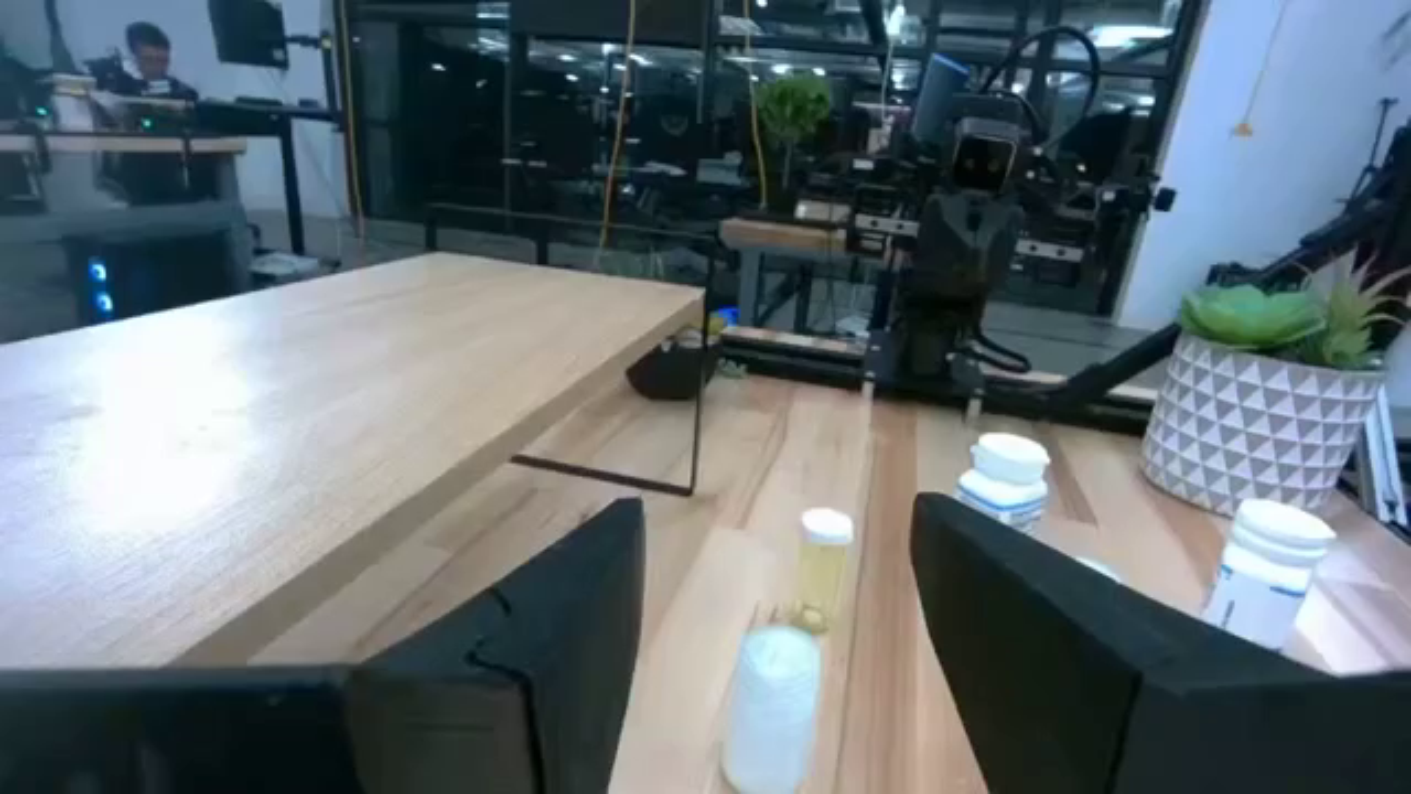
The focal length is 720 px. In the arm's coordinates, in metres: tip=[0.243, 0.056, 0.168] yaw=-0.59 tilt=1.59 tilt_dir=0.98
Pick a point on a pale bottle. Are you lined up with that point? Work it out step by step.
Pale bottle: pixel (770, 695)
Spot straight below the gripper: (748, 740)
Error right in the image ≈ 0.024 m
Error up in the image ≈ 0.116 m
Image right, in the arm's axes = (cos(yaw), sin(yaw)) = (cos(-0.59), sin(-0.59)) = (0.831, -0.556)
Image up, in the arm's axes = (-sin(yaw), cos(yaw)) = (0.556, 0.831)
Move = error right × image right + error up × image up = 0.024 × (0.831, -0.556) + 0.116 × (0.556, 0.831) = (0.084, 0.083) m
Target = tip + move = (0.243, 0.056) + (0.084, 0.083) = (0.327, 0.139) m
Distance to move = √(0.084² + 0.083²) = 0.118 m
Lined up (within 0.02 m)? 0.118 ≥ 0.02, so no
